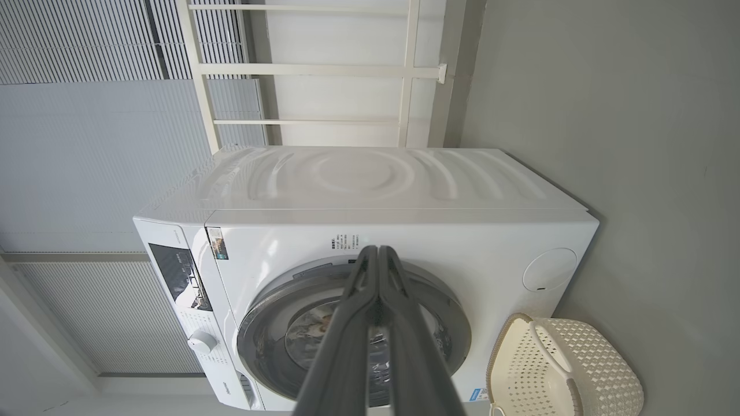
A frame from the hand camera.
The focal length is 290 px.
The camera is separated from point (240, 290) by 50.0 centimetres.
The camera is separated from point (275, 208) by 47.4 centimetres.
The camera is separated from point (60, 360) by 175.3 centimetres.
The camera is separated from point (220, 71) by 91.9 centimetres.
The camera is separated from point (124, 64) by 107.9 centimetres.
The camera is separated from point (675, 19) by 35.1 centimetres.
